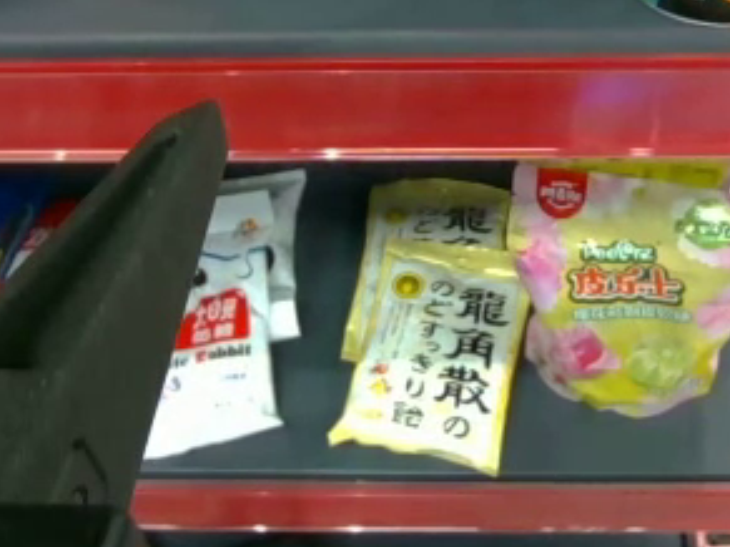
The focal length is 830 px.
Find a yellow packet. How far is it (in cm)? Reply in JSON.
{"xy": [435, 372], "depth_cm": 68.1}
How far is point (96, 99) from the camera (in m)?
0.313
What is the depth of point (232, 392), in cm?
67.3
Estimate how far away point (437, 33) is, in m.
0.309
